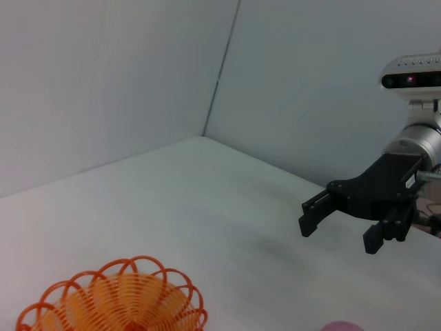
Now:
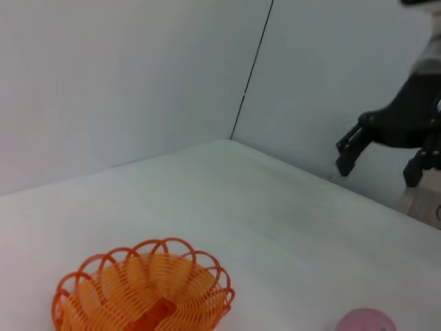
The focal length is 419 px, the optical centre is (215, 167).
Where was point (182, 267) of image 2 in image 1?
[153, 287]
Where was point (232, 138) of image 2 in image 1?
[205, 135]
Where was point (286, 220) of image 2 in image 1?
[260, 223]
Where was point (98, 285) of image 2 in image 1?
[63, 314]
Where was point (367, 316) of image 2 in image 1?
[342, 330]
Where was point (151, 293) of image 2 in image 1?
[120, 317]
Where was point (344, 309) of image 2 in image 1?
[318, 319]
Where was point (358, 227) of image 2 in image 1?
[331, 227]
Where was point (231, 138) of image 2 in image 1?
[203, 134]
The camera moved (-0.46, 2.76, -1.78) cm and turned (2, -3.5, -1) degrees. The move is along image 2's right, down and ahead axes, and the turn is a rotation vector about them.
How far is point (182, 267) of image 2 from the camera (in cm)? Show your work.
Same point in image 1: (153, 287)
Lens distortion: small
With the camera's turn undone = (153, 287) rotated by (-2, 3.5, 1) degrees = (176, 301)
Shift in y = 301 − 267 = 34 px
Pixels from centre = 301 − 167 = 134 px
Depth = (focal length × move down − pixels from centre × move ahead) / shift = (419 × 2.76 − 134 × (-1.78)) / 34 = (1156.44 − (-238.52)) / 34 = 1394.96 / 34 = 41.0 cm
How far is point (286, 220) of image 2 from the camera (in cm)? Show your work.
Same point in image 1: (260, 223)
Lens distortion: small
With the camera's turn undone = (260, 223) rotated by (-2, 3.5, 1) degrees = (285, 240)
Shift in y = 240 − 220 = 20 px
Pixels from centre = 240 − 167 = 73 px
Depth = (focal length × move down − pixels from centre × move ahead) / shift = (419 × 2.76 − 73 × (-1.78)) / 20 = (1156.44 − (-129.94)) / 20 = 1286.38 / 20 = 64.3 cm
